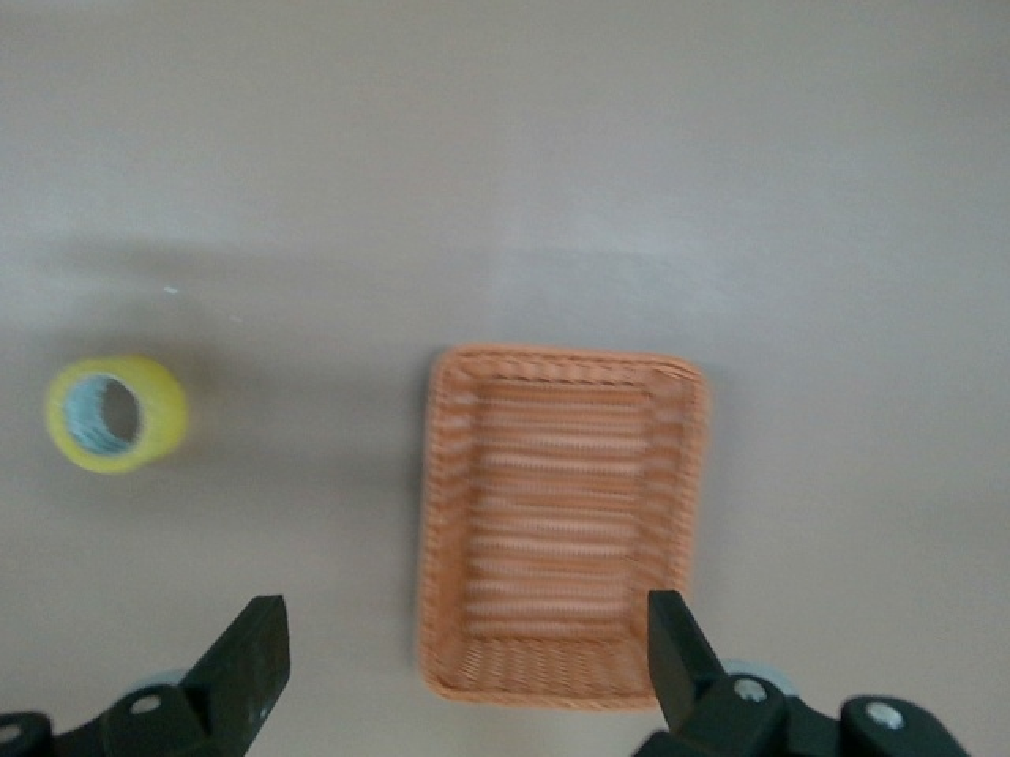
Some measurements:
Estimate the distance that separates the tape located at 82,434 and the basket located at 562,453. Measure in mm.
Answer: 461 mm
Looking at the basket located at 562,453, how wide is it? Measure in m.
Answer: 0.246 m
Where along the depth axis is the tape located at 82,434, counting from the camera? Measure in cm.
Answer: 57.7 cm
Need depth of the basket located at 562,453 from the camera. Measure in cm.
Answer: 60.6 cm
